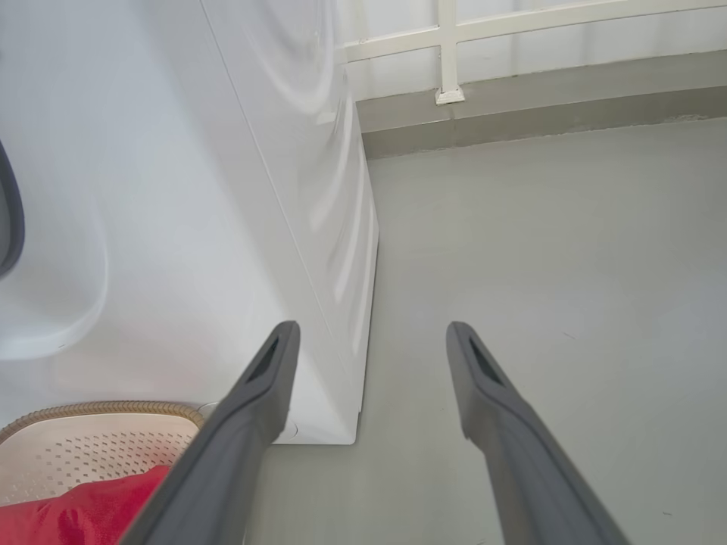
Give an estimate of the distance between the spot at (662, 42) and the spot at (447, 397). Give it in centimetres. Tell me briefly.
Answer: ~100.8 cm
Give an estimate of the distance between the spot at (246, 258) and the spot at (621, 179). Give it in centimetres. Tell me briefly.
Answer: ~70.0 cm
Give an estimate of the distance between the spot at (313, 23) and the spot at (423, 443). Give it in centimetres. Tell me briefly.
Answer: ~44.7 cm
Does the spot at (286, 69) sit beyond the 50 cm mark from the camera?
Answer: Nope
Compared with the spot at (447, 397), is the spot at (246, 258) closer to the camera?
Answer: Yep
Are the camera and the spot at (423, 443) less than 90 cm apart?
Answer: Yep
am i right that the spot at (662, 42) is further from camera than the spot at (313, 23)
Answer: Yep
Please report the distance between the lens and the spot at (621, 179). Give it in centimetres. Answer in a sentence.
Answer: The spot at (621, 179) sits about 65.3 cm away.
